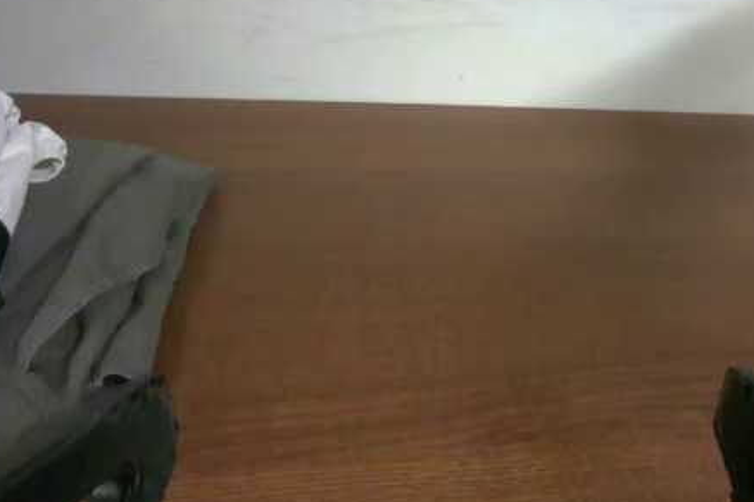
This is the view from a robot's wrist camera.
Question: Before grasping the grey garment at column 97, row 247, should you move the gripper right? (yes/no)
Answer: No.

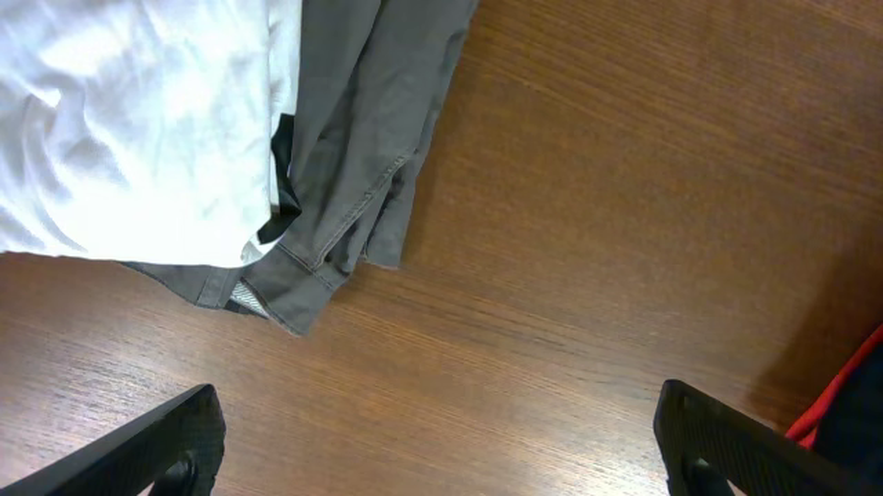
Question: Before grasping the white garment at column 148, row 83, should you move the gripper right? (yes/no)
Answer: No.

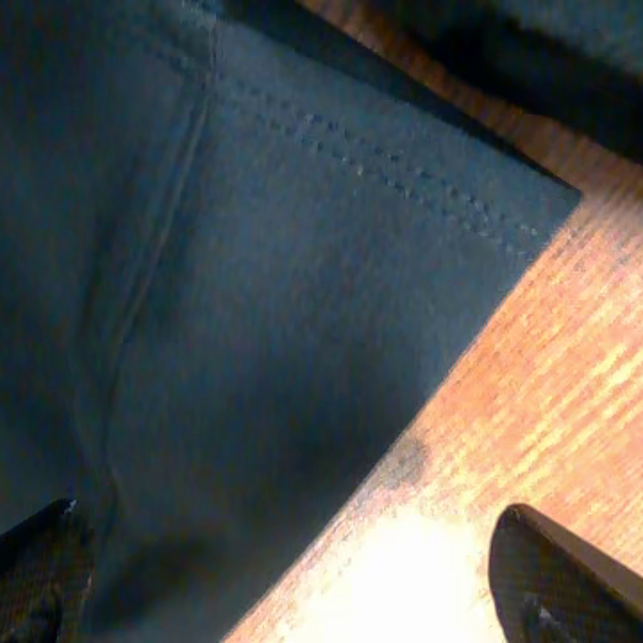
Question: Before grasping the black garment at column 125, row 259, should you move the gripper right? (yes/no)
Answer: No.

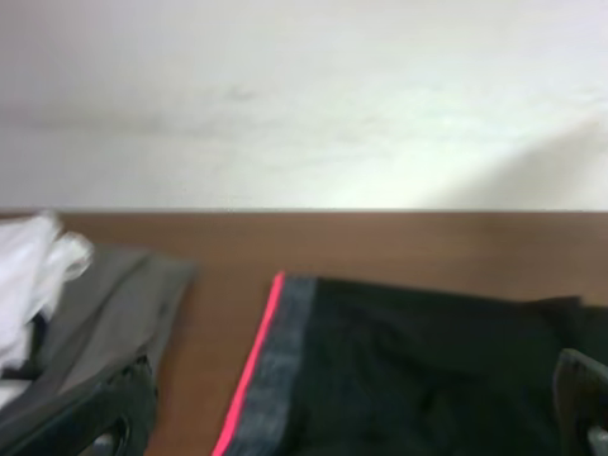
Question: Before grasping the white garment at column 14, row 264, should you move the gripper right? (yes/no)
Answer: No.

